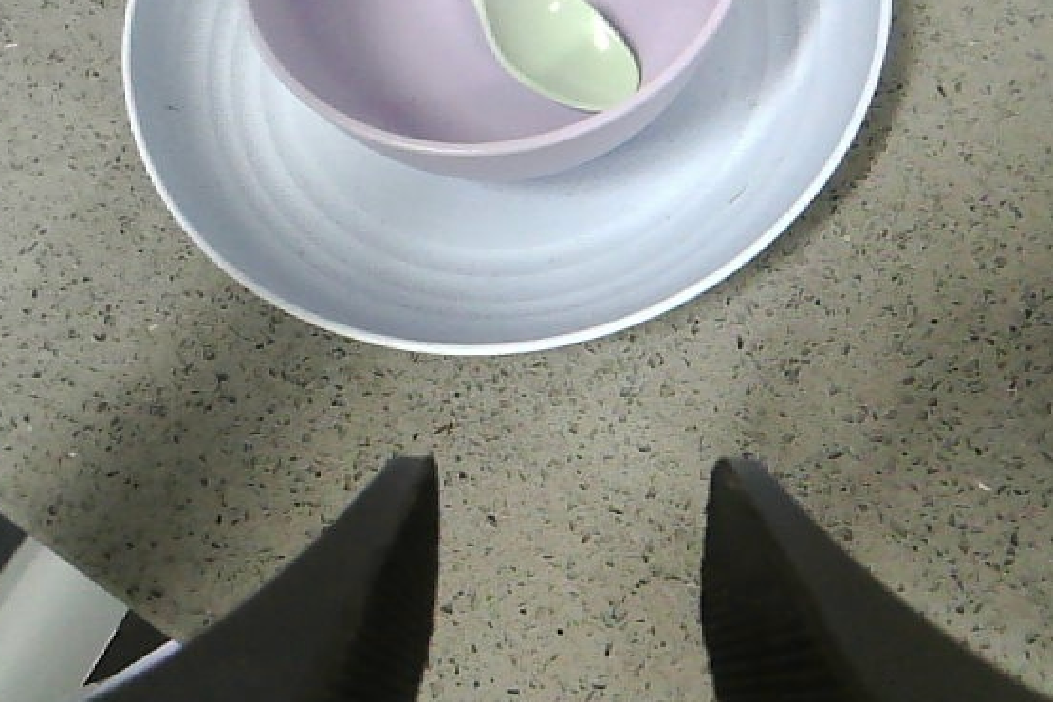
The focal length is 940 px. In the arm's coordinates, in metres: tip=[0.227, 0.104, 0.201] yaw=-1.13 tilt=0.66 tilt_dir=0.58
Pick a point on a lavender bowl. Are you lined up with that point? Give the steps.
Lavender bowl: pixel (370, 33)
Going straight down, the gripper lands at: (622, 547)
Gap right in the picture ≈ -0.073 m
Gap up in the picture ≈ 0.145 m
Picture right, in the arm's axes = (cos(yaw), sin(yaw)) = (cos(-1.13), sin(-1.13)) = (0.427, -0.904)
Picture up, in the arm's axes = (-sin(yaw), cos(yaw)) = (0.904, 0.427)
Move = gap right · picture right + gap up · picture up = -0.073 · (0.427, -0.904) + 0.145 · (0.904, 0.427) = (0.100, 0.128) m
New position = tip + move = (0.227, 0.104) + (0.100, 0.128) = (0.327, 0.232) m
Distance to move = √(0.100² + 0.128²) = 0.162 m
Lined up (within 0.02 m)? 0.162 ≥ 0.02, so no
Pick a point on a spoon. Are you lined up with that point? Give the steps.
Spoon: pixel (551, 38)
Going straight down, the gripper lands at: (622, 547)
Gap right in the picture ≈ -0.021 m
Gap up in the picture ≈ 0.146 m
Picture right, in the arm's axes = (cos(yaw), sin(yaw)) = (cos(-1.13), sin(-1.13)) = (0.427, -0.904)
Picture up, in the arm's axes = (-sin(yaw), cos(yaw)) = (0.904, 0.427)
Move = gap right · picture right + gap up · picture up = -0.021 · (0.427, -0.904) + 0.146 · (0.904, 0.427) = (0.123, 0.081) m
New position = tip + move = (0.227, 0.104) + (0.123, 0.081) = (0.350, 0.185) m
Distance to move = √(0.123² + 0.081²) = 0.147 m
Lined up (within 0.02 m)? 0.147 ≥ 0.02, so no
